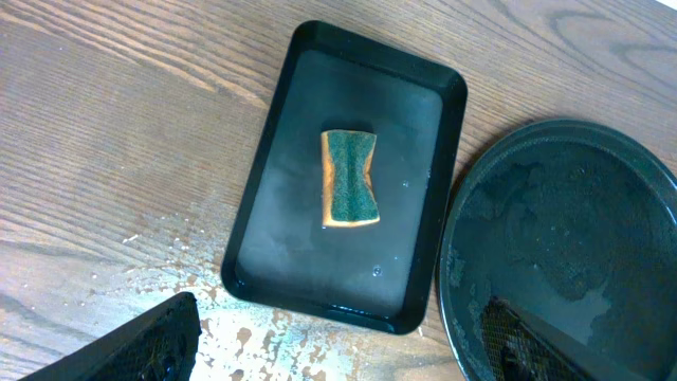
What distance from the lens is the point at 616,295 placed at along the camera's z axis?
1.309ft

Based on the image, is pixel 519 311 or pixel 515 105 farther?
pixel 515 105

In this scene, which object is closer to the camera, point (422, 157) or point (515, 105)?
point (422, 157)

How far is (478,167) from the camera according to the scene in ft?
1.235

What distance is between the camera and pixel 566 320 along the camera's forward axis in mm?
382

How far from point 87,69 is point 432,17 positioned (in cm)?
37.0

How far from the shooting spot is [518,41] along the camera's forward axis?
0.425m

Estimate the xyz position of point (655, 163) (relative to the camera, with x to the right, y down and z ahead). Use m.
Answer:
(0.388, -0.034, 0.420)

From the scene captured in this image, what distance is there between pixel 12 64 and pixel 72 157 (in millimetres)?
102

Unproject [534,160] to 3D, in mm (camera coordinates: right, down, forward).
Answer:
(226, -36, 400)

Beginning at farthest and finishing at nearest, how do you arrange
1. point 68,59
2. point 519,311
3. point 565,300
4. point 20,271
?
point 565,300 > point 68,59 > point 20,271 > point 519,311

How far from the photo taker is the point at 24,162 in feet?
0.994

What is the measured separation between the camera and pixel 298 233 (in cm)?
34.0

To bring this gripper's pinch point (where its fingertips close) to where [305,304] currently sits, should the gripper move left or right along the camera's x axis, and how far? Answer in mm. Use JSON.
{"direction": "left", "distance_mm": 34}

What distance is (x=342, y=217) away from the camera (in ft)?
1.047

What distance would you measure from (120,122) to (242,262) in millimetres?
177

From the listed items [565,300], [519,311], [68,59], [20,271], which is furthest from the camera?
[565,300]

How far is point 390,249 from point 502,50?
283 millimetres

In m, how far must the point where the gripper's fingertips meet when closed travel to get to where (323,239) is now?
0.249

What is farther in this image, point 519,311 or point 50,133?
point 50,133

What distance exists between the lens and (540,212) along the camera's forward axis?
0.394 metres

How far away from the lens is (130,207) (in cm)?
31.5

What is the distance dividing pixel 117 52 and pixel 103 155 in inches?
4.05

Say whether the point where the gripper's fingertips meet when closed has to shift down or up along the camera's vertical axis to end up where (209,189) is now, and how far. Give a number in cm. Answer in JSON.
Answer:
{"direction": "up", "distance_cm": 3.5}

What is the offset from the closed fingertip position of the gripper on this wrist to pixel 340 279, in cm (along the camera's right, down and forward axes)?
(-0.1, 5.4, 24.6)

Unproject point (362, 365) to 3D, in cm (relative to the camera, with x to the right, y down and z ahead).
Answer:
(2.0, 17.1, 33.6)

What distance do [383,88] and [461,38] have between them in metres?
0.124
